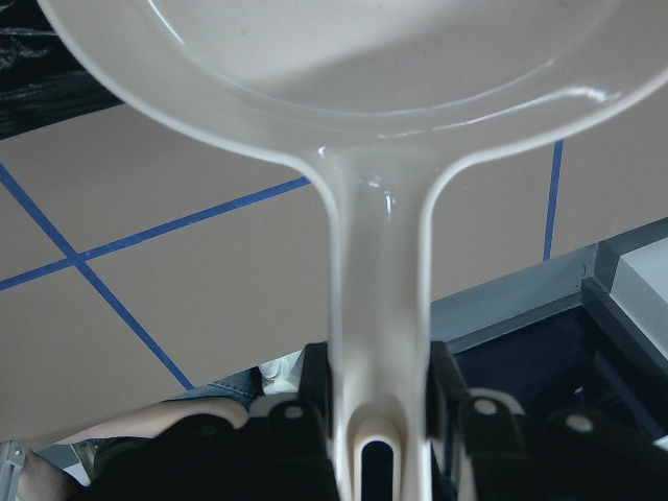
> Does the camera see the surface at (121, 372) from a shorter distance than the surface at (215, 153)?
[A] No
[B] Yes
A
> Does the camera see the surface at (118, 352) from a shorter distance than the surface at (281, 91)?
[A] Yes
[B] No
B
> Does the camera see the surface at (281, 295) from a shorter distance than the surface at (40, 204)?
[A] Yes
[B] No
B
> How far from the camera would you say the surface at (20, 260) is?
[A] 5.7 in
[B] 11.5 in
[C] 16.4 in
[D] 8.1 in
C
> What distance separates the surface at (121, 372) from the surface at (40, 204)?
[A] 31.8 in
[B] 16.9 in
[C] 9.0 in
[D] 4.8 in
C
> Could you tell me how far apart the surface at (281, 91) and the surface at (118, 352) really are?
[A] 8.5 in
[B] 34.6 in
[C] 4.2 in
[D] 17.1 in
D
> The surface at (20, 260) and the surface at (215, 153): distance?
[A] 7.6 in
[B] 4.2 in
A
